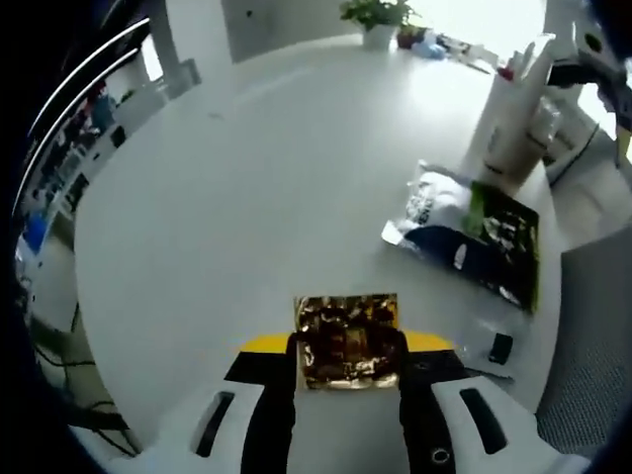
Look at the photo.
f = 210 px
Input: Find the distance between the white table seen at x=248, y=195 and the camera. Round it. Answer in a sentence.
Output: Looking through the camera, the white table seen at x=248, y=195 is about 21cm away.
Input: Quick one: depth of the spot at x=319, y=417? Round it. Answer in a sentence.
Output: Seen from the camera, the spot at x=319, y=417 lies at a depth of 10cm.
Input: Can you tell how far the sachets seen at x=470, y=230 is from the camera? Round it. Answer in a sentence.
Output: The camera is separated from the sachets seen at x=470, y=230 by 15cm.
